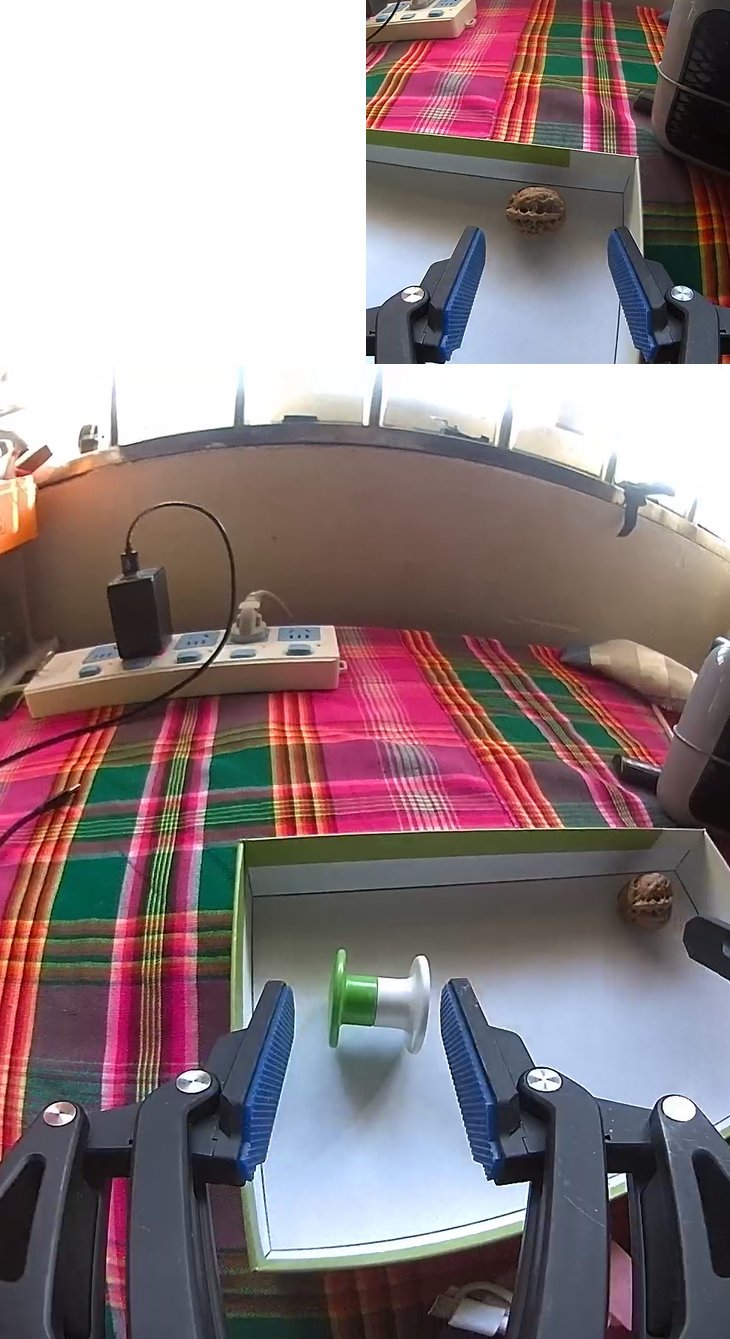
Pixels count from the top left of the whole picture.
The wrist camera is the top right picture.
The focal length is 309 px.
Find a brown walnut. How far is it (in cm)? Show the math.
Position in the image: (536, 210)
Edges: (505, 210), (565, 210)
Apparent size = 565 - 505 = 60 px
Physical size ~ 3.0 cm
Distance from the camera = focal length * physical size / apparent size = 309 * 3.0 / 60 = 15.4 cm
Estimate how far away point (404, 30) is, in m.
0.322
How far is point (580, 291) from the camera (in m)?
0.149
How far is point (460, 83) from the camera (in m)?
0.263
